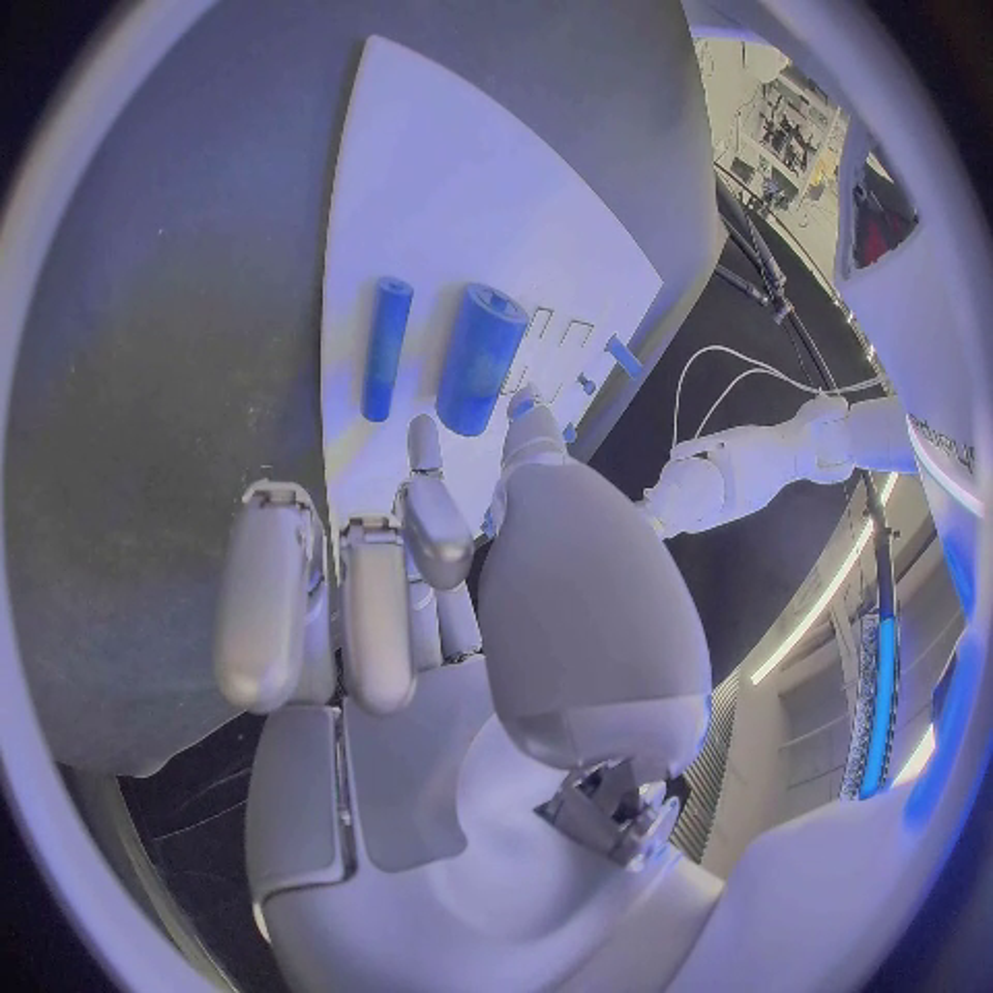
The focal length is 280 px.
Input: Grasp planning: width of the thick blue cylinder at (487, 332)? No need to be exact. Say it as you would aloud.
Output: Three centimetres
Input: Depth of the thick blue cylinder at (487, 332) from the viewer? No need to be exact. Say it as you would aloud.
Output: Eleven centimetres
